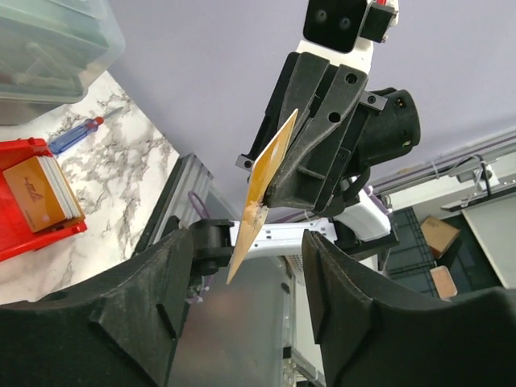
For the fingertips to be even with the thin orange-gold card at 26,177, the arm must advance 18.9 centimetres.
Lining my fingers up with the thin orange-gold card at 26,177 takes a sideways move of 28.7 centimetres left.
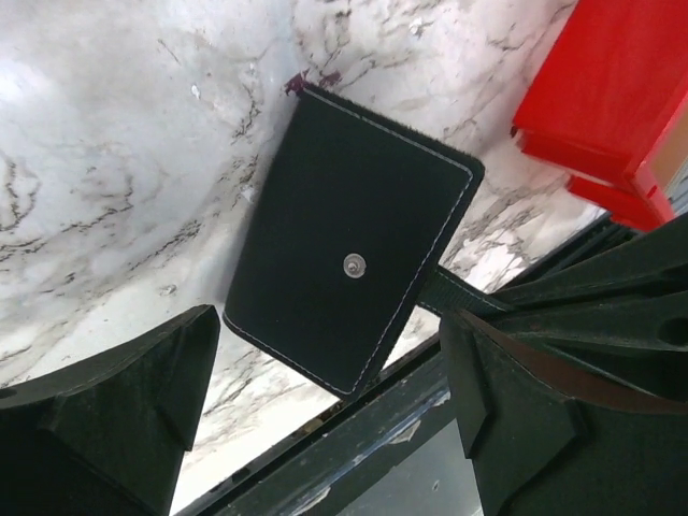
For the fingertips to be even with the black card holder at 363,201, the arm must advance 3.5 centimetres.
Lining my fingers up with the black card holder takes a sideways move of 1.3 centimetres right.
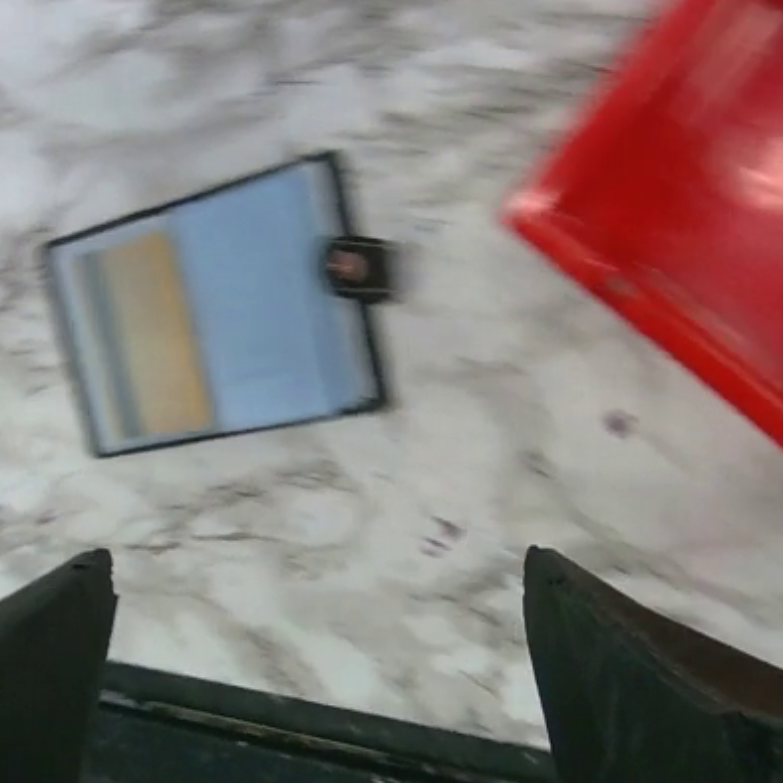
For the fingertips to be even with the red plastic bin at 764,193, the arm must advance 14.7 centimetres.
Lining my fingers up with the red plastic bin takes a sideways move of 14.1 centimetres right.
